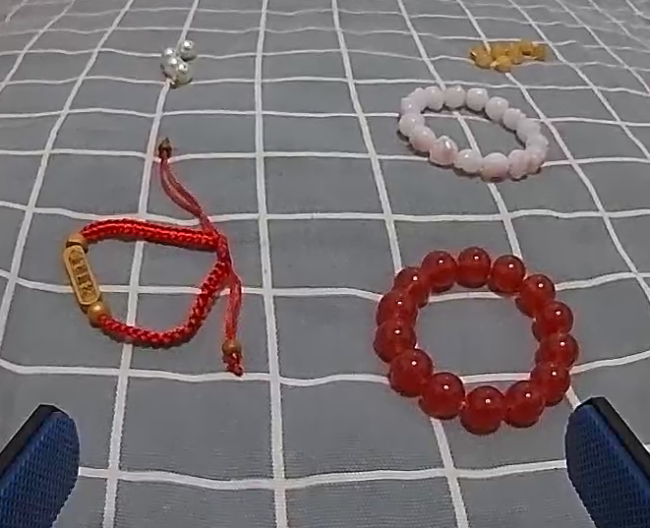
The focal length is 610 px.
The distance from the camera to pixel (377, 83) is 318 millimeters.
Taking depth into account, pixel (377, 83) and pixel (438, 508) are 231 millimeters apart.
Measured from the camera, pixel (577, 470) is 107 millimeters away.
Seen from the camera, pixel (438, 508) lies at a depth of 158 millimeters.
